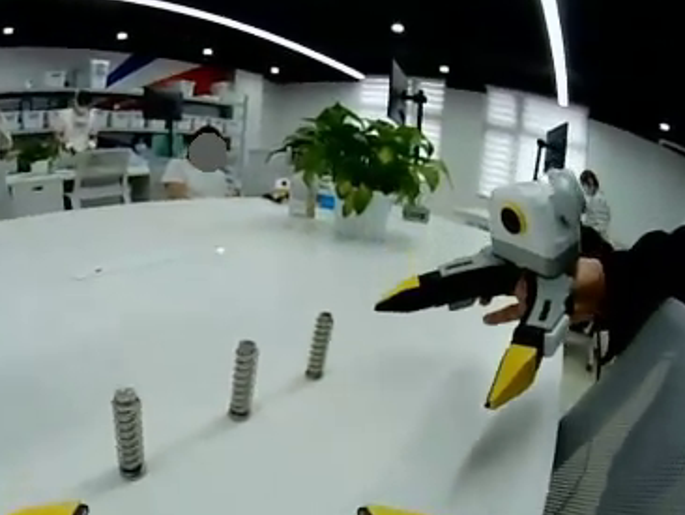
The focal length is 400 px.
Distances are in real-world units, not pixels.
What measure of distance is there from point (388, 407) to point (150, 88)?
14.182 ft

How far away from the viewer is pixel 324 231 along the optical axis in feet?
3.419

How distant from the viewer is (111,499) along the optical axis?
0.509 ft

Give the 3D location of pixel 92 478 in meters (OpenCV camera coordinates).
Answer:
(-0.136, 0.123, 0.164)

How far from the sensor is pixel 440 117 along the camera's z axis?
5280 millimetres

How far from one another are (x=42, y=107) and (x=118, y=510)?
5515 millimetres

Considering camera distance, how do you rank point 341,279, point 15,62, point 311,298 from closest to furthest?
point 311,298 → point 341,279 → point 15,62

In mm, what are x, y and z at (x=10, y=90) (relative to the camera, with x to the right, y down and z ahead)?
(-3823, -2366, 3342)

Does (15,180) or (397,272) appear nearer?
(397,272)

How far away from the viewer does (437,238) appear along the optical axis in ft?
4.319

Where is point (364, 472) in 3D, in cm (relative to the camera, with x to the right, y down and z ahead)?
(2.0, 13.4, 22.8)

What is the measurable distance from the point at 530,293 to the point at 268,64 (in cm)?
722.3

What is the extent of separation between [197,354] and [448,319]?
0.360m

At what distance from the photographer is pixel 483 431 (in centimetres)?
29.8

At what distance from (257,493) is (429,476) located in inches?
4.66

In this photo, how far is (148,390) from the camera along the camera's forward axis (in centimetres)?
25.9

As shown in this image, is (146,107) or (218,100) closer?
(146,107)

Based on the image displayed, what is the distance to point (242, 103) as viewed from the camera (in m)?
6.217

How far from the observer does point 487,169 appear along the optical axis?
197.85 inches

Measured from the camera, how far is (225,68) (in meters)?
6.089

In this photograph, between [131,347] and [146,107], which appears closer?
[131,347]

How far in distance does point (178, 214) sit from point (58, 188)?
82.39 inches

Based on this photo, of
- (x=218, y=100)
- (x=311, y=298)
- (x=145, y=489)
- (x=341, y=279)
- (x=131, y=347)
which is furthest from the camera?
(x=218, y=100)
